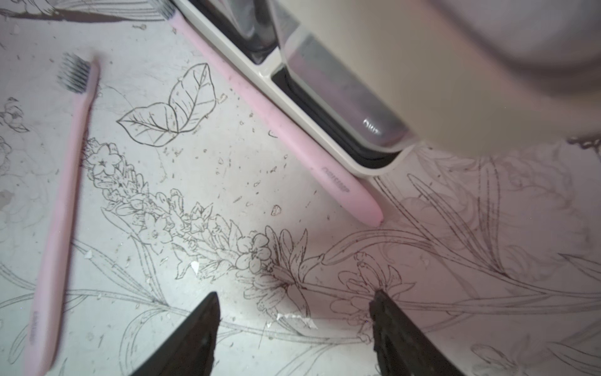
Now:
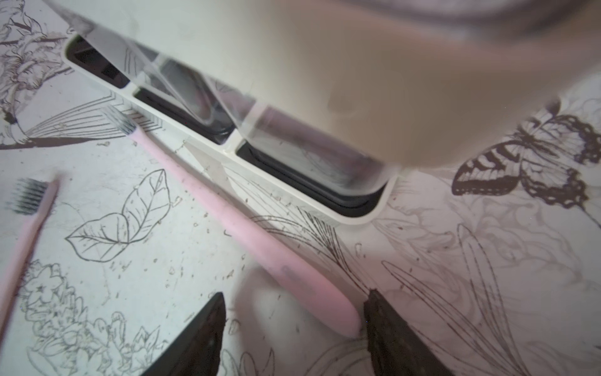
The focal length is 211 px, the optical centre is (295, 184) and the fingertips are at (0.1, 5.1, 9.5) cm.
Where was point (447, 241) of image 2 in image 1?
[468, 164]
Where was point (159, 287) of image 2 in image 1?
[210, 173]
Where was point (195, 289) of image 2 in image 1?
[242, 179]
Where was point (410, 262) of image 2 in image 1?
[432, 177]
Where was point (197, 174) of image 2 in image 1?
[242, 74]
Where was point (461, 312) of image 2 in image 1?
[463, 220]
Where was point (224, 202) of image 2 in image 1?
[271, 105]
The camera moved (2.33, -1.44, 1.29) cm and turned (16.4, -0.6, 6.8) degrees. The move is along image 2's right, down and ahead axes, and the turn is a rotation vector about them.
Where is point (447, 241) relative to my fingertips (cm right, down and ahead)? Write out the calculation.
In image 1: (468, 164)
Lens distortion: small, but non-square pixels can throw off triangulation
Estimated depth ~ 10.3 cm
Right of the camera ~ 7.4 cm
Down from the camera ~ 2.6 cm
From the fingertips = (right, down, depth) - fingertips = (7.4, 2.6, 10.3) - (0.1, 5.1, 9.5) = (7.3, -2.5, 0.8) cm
Is that point where the fingertips would close? no
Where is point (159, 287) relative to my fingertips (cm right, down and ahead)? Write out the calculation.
In image 1: (210, 173)
Lens distortion: small
Without the rotation = (210, 173) rotated by (-16.4, 0.6, -6.8) degrees = (213, 245)
Disparity in x = 213 - 159 = 54 px
Pixels from centre = 213 - 295 = -82 px
Depth = (focal length * move right - pixels from centre * move ahead) / disparity = (211 * 2.33 - (-82) * 1.29) / 54 = (491.63 - (-105.78)) / 54 = 597.41 / 54 = 11.1 cm
Right of the camera ~ -7.1 cm
Down from the camera ~ 5.0 cm
From the fingertips = (right, down, depth) - fingertips = (-7.1, 5.0, 11.1) - (0.1, 5.1, 9.5) = (-7.2, -0.1, 1.6) cm
Is that point where the fingertips would close? no
